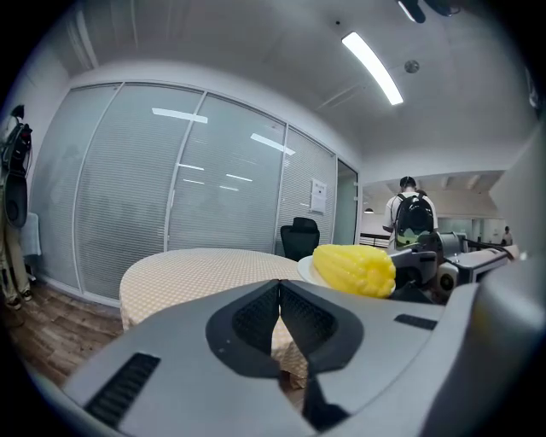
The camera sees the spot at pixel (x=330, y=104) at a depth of 1.8 m.
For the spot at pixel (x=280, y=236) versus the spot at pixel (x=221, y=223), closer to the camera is the spot at pixel (x=221, y=223).
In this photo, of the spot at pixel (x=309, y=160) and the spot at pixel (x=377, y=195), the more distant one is the spot at pixel (x=377, y=195).
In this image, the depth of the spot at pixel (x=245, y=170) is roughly 1.3 m.
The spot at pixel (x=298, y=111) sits 1.6 m from the camera.
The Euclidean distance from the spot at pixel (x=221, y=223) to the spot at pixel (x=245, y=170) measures 0.6 m.
